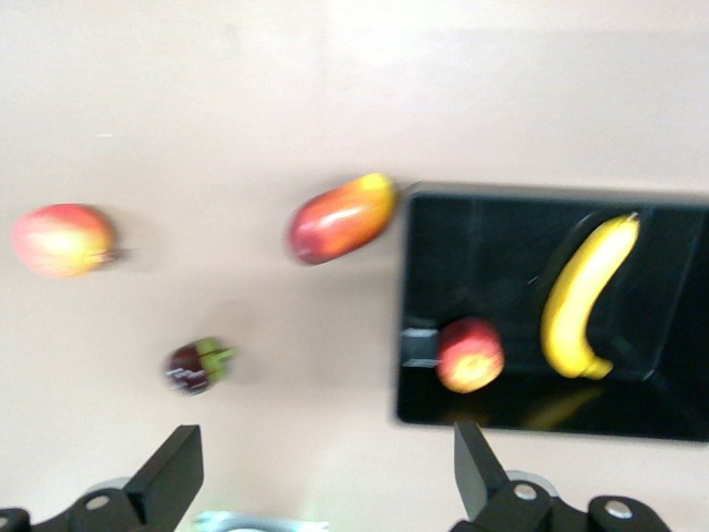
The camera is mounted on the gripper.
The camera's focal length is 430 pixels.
Prompt: In this image, is the green cap located at (x=198, y=365) less than 200 millimeters from the tips of the fingers?
Response: No.

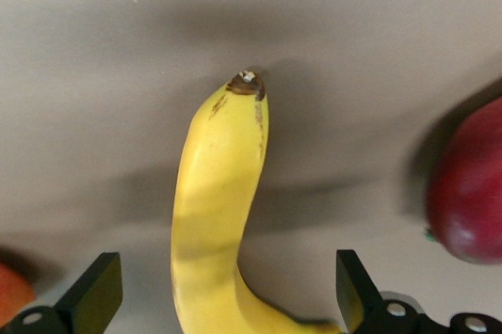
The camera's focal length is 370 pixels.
Prompt: In this image, is the round red fruit less than 160 millimeters from the tips of the fingers?
Response: Yes.

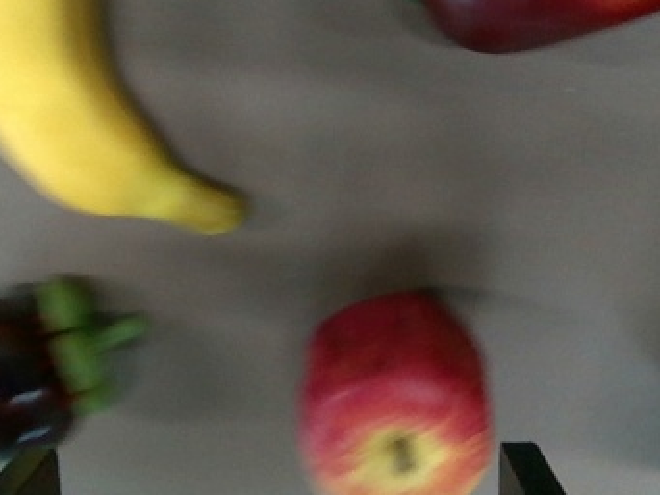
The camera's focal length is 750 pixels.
Prompt: In this image, is the apple less than 100 millimeters from the tips of the fingers?
Response: Yes.

